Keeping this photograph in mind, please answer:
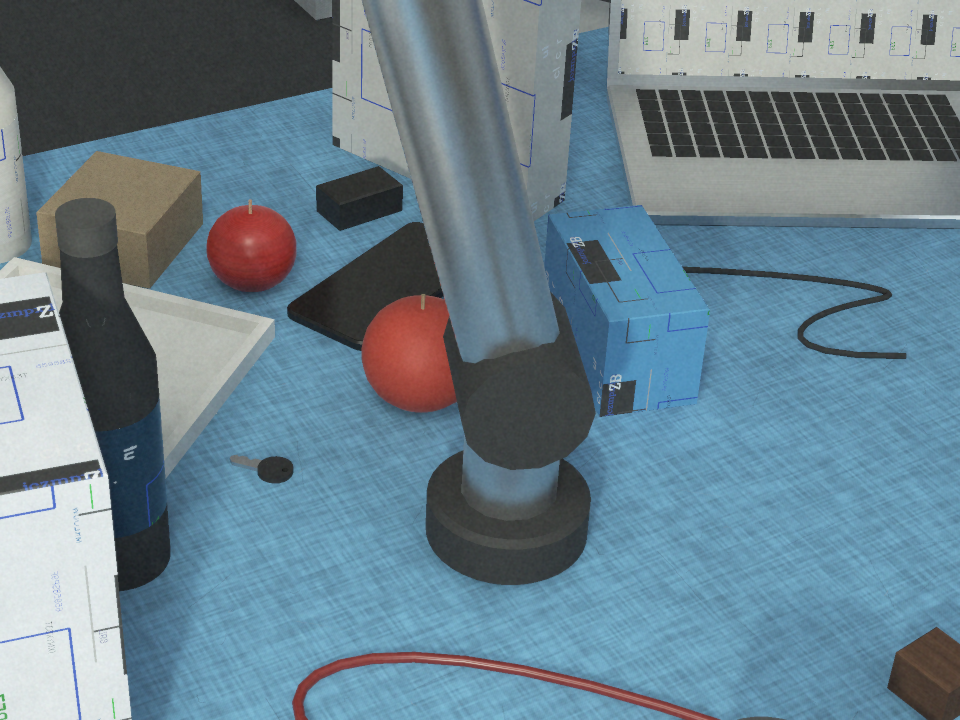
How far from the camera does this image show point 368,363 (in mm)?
1151

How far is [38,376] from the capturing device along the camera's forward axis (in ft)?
2.731

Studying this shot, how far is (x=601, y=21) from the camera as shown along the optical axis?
7.608 ft

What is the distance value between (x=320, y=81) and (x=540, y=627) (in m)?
1.965

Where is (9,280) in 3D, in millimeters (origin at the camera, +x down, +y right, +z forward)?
(-39, -230, 894)

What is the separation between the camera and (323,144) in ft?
4.770

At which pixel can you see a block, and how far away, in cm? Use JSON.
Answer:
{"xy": [359, 198], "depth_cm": 134.4}

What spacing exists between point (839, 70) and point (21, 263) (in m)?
0.700

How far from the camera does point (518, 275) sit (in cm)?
94.7

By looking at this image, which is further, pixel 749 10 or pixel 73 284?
pixel 749 10

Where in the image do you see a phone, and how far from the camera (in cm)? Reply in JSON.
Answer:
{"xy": [369, 286], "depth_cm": 127.8}

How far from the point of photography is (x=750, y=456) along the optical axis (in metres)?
1.156

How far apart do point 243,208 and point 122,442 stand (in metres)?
0.327

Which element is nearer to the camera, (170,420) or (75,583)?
(75,583)

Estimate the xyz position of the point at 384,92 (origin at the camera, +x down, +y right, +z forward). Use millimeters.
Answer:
(-203, -73, 1390)

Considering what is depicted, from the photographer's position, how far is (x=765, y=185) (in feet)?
4.622

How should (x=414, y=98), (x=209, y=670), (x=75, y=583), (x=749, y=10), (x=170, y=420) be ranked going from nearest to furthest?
(x=75, y=583), (x=414, y=98), (x=209, y=670), (x=170, y=420), (x=749, y=10)

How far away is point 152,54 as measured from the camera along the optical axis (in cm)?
292.6

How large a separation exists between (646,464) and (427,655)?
22.3 centimetres
